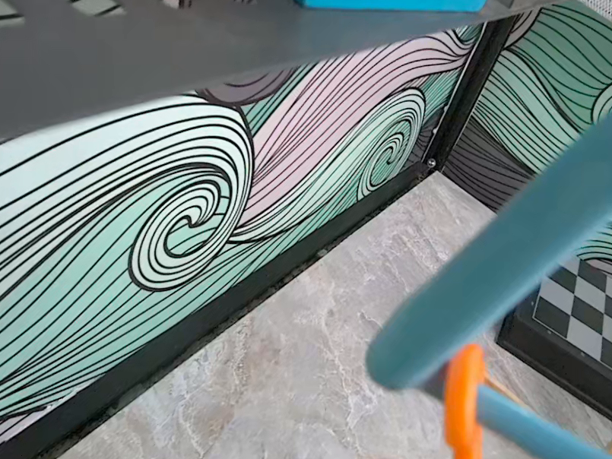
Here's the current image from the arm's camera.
The distance from the camera to pixel (385, 187) comes out to 71.3 centimetres.
A string stretched from pixel (195, 104) to pixel (503, 378) would measure 38.1 centimetres.
The distance between the lens and pixel (390, 203) is 69.0 centimetres.
In the comparison between pixel (283, 13) and pixel (277, 99), the closer to the camera is pixel (283, 13).
